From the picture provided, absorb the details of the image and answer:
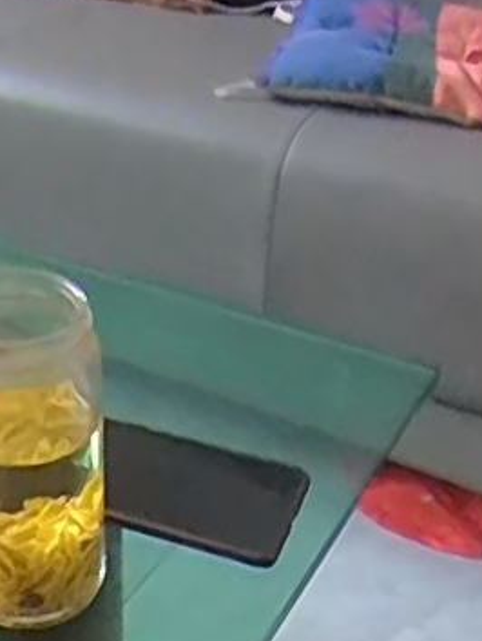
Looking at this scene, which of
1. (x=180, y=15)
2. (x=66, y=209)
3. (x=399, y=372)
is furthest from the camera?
(x=180, y=15)

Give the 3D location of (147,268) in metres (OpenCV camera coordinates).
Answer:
(-0.103, -0.057, 1.126)

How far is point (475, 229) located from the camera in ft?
3.125

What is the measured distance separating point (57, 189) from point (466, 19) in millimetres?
495

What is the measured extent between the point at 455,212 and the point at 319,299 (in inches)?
6.46

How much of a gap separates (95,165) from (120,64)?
0.196m

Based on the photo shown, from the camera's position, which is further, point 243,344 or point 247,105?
point 247,105

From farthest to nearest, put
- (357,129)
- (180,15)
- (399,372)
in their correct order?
(180,15) → (357,129) → (399,372)

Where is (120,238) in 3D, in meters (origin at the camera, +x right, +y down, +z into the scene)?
(-0.132, -0.091, 1.125)

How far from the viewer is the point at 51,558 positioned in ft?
1.450

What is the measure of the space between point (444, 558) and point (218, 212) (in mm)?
466

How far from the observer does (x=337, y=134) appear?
971mm

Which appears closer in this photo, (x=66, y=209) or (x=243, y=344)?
(x=243, y=344)

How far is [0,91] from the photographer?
3.565 ft

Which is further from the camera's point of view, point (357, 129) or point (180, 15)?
point (180, 15)

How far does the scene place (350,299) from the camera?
1.029 metres

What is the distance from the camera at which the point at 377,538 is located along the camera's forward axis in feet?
3.812

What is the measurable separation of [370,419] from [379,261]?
310 millimetres

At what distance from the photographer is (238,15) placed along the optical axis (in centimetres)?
131.6

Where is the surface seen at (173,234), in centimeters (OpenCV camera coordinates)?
(-7.2, -9.1, 108.5)

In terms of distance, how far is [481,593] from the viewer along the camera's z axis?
1.128m

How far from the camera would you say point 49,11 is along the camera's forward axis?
3.992 feet

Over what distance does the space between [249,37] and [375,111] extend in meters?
0.328
